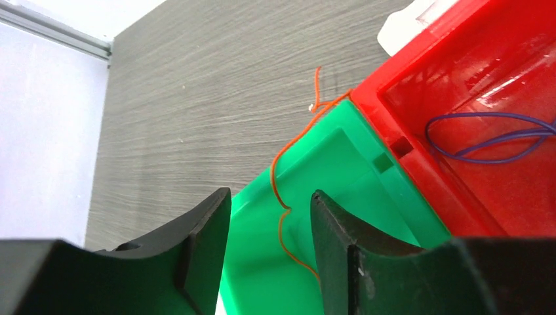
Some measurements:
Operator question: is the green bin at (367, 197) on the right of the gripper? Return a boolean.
True
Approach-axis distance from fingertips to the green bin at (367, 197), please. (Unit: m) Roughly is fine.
Roughly 0.02 metres.
